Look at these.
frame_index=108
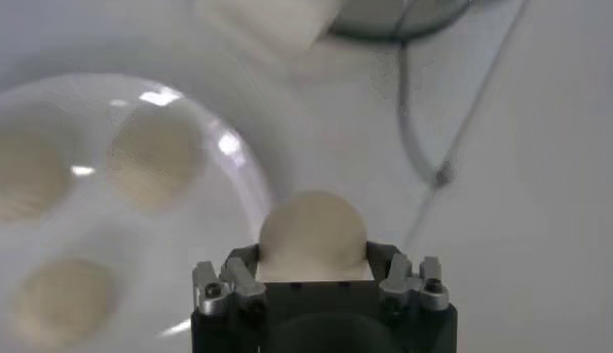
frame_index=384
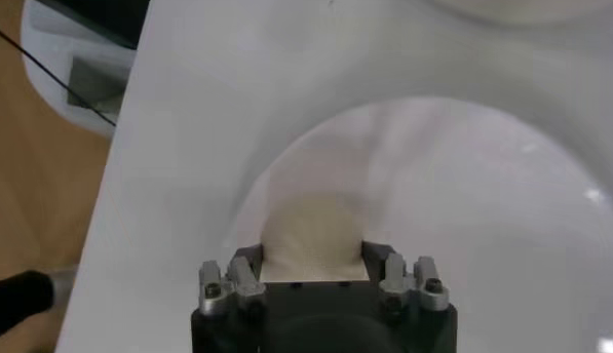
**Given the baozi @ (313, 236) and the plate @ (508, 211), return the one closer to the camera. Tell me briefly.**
Pretty sure it's the baozi.

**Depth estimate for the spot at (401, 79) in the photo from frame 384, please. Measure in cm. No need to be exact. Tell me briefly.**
About 29 centimetres from the camera.

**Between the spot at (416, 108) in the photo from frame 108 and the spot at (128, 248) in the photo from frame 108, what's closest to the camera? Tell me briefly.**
The spot at (128, 248) in the photo from frame 108 is the nearer one.

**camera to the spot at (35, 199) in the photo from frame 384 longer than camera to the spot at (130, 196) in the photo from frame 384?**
Yes.

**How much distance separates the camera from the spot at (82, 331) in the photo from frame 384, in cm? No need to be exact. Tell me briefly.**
Around 28 centimetres.

